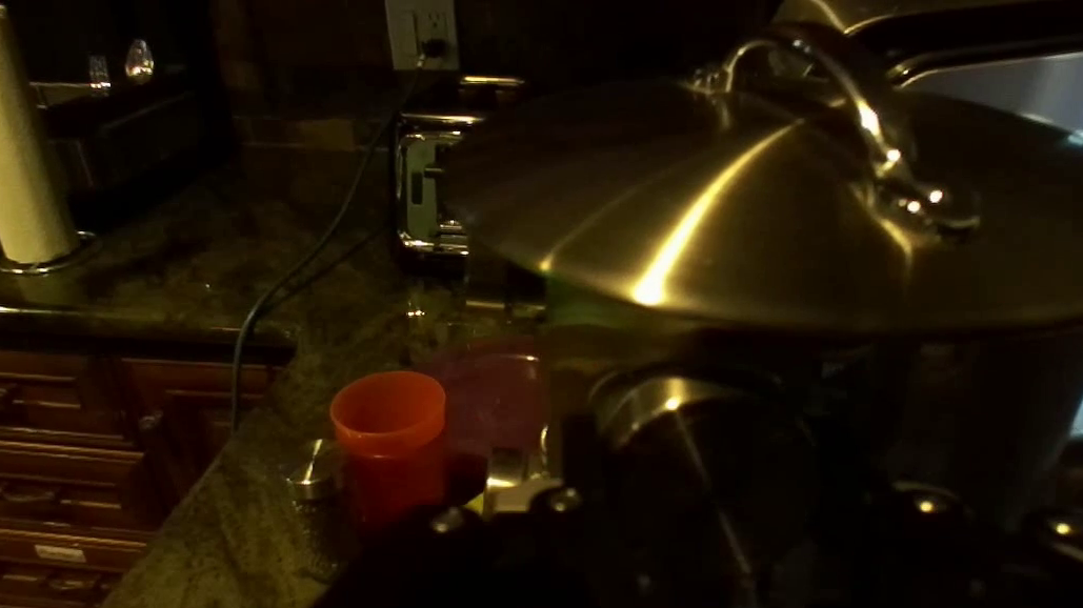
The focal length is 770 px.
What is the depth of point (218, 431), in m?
0.94
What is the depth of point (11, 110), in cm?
87.3
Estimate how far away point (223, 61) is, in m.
1.32
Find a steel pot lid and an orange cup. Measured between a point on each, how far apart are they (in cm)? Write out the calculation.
Steel pot lid: pixel (899, 211), depth ≈ 14.9 cm
Orange cup: pixel (388, 411), depth ≈ 53.6 cm
Difference in the image plane ≈ 19.1 cm
Depth difference = 53.6 − 14.9 = 38.7 cm
Total distance = √(difference in the image plane² + depth difference²) = √(19.1² + 38.7²) = 43.2 cm
